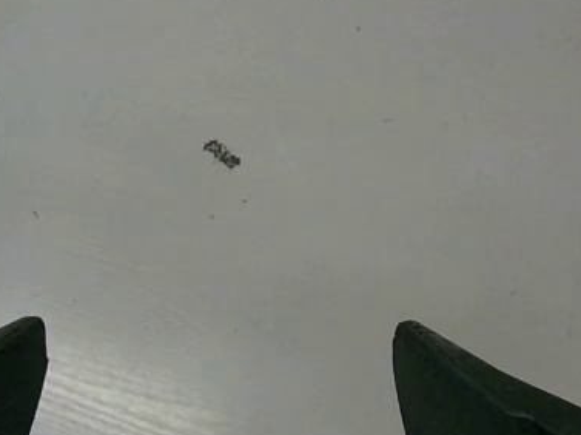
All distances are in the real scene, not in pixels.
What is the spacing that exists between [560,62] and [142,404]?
1.213 ft

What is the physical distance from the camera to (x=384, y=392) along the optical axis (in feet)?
1.131

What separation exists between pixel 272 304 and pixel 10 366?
0.252m

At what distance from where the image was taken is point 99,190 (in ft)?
1.305

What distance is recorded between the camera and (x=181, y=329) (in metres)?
0.358

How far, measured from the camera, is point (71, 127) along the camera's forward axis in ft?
1.376

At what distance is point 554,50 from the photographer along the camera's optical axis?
457 mm

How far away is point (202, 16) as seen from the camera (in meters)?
0.466

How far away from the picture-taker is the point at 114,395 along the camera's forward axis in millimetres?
339

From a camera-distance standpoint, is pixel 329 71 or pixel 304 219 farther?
pixel 329 71

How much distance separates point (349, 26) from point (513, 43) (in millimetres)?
119

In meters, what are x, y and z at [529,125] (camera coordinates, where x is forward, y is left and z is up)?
(0.428, -0.161, 0.061)

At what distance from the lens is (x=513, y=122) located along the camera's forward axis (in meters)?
0.429

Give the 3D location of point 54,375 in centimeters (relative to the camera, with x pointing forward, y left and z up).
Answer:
(34.3, 14.0, -9.3)

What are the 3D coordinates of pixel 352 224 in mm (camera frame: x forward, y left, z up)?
(392, -39, -5)

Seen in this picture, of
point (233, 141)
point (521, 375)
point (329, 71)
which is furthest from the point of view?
point (329, 71)

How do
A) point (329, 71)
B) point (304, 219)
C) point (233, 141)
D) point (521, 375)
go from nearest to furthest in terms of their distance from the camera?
point (521, 375)
point (304, 219)
point (233, 141)
point (329, 71)

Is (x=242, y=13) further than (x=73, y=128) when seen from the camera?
Yes

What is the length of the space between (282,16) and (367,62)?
7.5cm

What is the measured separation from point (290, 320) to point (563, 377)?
0.159 m

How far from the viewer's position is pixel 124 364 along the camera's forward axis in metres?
0.347

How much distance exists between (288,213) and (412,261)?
0.083 metres
